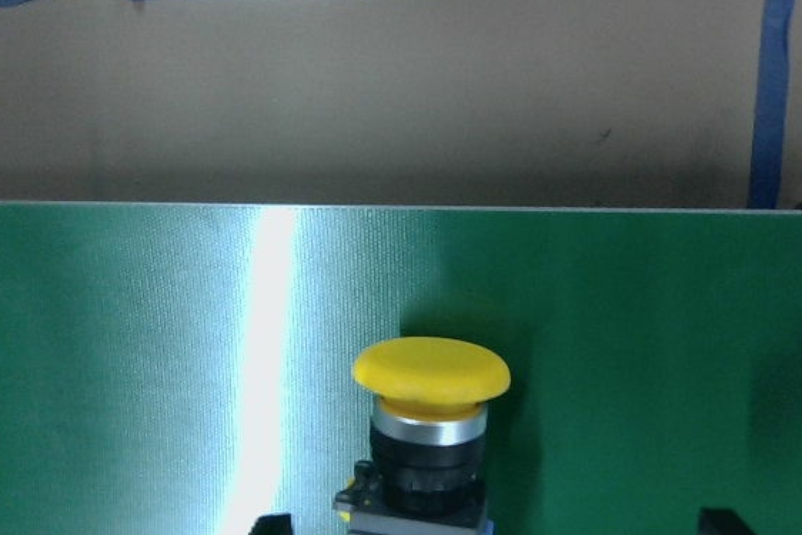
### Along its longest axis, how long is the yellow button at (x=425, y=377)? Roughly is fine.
Best guess, 40 mm.

